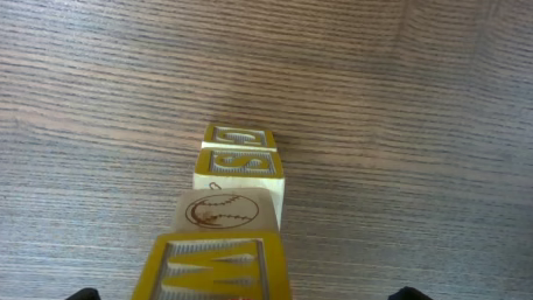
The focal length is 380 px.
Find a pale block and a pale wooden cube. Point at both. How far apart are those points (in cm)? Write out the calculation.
Pale block: at (231, 168), depth ≈ 12.8 cm
Pale wooden cube: at (225, 137), depth ≈ 15.9 cm
Offset in the image plane ≈ 1.4 cm
Depth offset = 15.9 - 12.8 = 3.1 cm
Distance = √(offset in the image plane² + depth offset²) = √(1.4² + 3.1²) = 3.4 cm
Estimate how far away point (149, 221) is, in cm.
19.2
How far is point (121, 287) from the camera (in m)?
0.206
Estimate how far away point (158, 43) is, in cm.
16.2
